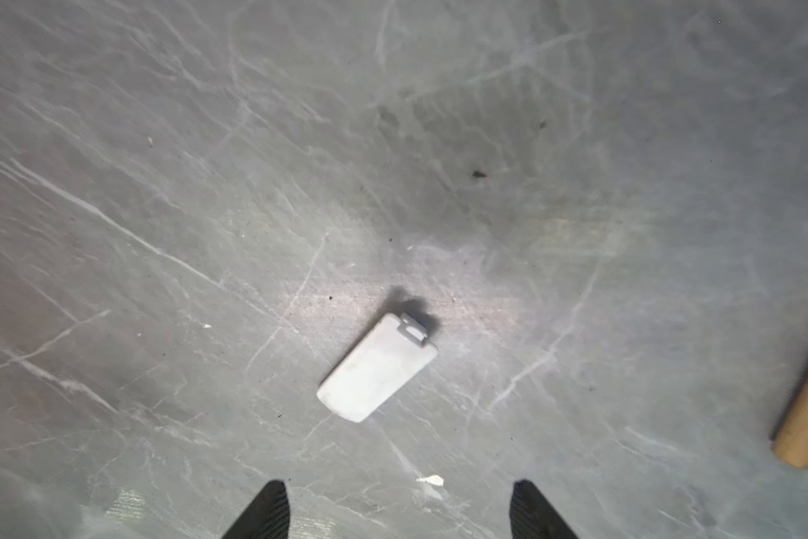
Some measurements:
teleop check: sideways distance from claw to the loose cover at column 377, row 368?
The side-to-side move that centers the gripper on the loose cover at column 377, row 368 is 0.010 m to the left.
What is the forward (approach-axis) distance from the jaw tips to the loose cover at column 377, row 368?
Along the tool axis, the loose cover at column 377, row 368 sits beyond the tool tip by 0.055 m.
